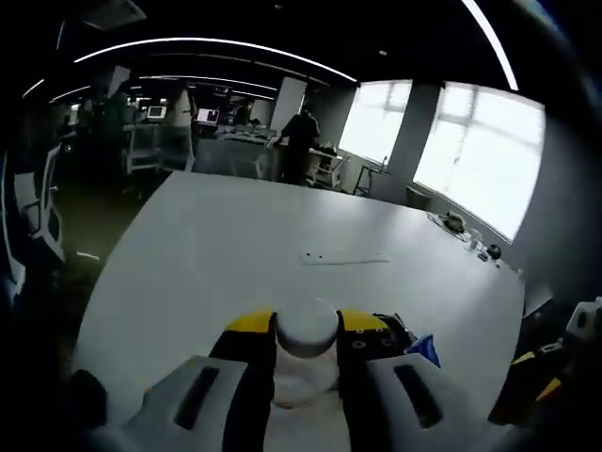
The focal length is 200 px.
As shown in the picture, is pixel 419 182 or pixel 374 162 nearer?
pixel 419 182

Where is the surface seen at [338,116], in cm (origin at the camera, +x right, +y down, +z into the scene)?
(80.2, -272.4, 448.5)

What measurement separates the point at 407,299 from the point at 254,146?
0.982m

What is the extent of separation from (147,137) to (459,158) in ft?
12.599

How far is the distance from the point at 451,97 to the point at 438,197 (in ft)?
5.256

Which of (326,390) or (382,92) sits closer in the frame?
(326,390)

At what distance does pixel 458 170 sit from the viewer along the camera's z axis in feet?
6.570

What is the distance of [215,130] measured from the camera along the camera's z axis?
285.0cm

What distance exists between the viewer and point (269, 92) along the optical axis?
490.6cm

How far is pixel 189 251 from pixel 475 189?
280.1 cm

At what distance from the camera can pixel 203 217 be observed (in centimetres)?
50.6

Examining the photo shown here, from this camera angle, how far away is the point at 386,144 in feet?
10.522

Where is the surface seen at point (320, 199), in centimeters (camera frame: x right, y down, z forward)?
(6.5, -11.6, 93.5)

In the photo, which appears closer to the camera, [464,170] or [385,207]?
[385,207]

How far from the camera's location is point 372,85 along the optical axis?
3438 mm

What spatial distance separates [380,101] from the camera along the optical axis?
3.259 meters

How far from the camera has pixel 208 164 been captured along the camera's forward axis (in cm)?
88.0
